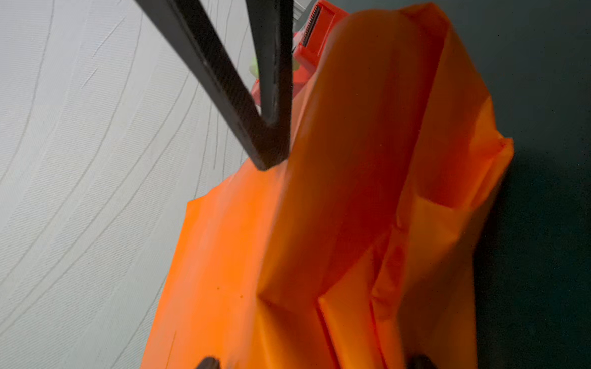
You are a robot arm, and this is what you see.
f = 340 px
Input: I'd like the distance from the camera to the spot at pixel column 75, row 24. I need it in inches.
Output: 21.4 in from the camera.
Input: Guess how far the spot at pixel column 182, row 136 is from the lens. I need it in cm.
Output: The depth is 57.8 cm.
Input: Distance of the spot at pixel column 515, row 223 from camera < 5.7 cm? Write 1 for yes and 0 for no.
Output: 0
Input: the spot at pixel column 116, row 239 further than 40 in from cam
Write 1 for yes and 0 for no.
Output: 0
